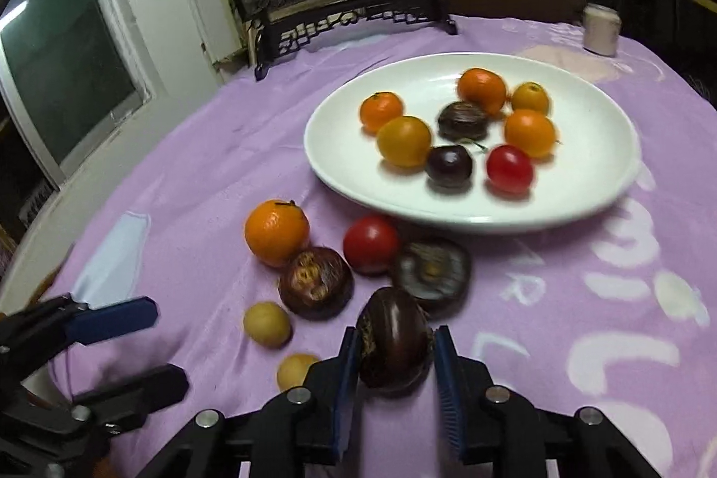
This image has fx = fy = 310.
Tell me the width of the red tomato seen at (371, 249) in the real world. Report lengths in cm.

3.0

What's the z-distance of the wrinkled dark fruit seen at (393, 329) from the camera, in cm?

11.5

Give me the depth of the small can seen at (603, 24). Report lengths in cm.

31.7

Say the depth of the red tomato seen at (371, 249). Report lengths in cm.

15.4

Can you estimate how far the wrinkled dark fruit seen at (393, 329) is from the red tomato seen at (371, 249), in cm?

5.1

